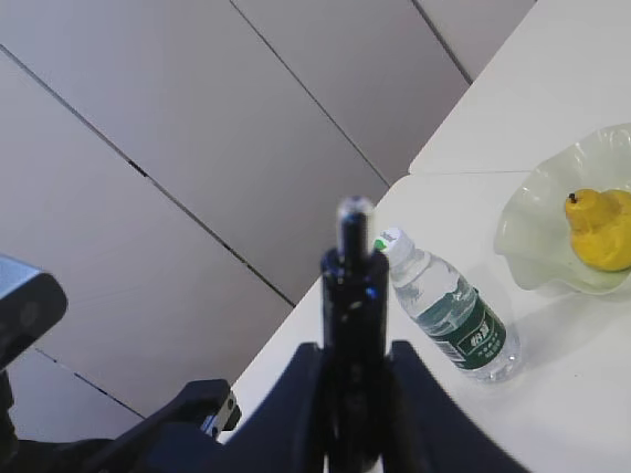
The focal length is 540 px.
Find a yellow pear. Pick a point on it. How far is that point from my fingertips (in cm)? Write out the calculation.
Where the fingertips would meet: pixel (350, 357), depth: about 12.1 cm
Yellow pear: pixel (612, 223), depth: about 47.2 cm
Forward = object depth - fingertip depth = 47.2 - 12.1 = 35.1 cm
Right of the fingertips: about 22.4 cm
Down from the fingertips: about -4.3 cm
Distance = sqrt(forward^2 + right^2 + down^2) = sqrt(35.1^2 + 22.4^2 + (-4.3)^2) = 41.9 cm
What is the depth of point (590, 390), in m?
0.442
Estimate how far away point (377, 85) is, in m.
1.263
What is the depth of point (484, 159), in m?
0.802
